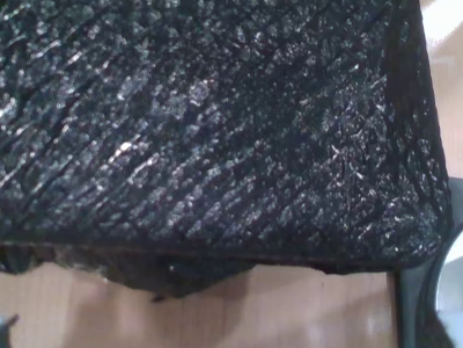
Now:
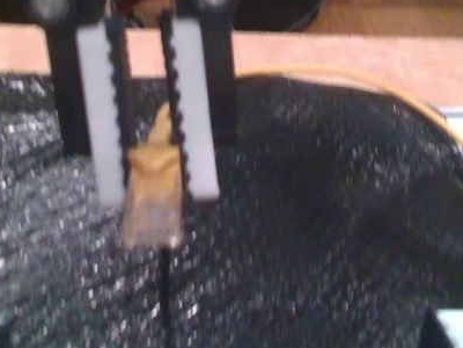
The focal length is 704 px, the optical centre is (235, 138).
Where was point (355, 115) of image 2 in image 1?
out of view
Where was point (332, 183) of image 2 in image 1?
out of view
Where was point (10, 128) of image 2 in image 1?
out of view
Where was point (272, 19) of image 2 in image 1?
out of view
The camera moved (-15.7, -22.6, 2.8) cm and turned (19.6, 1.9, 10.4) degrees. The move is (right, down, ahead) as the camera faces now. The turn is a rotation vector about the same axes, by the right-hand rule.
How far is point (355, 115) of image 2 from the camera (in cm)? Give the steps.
Same point in image 1: out of view, so can't triangulate
Estimated depth ≈ 51.2 cm
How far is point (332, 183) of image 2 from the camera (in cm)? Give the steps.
Same point in image 1: out of view, so can't triangulate
Estimated depth ≈ 46.4 cm
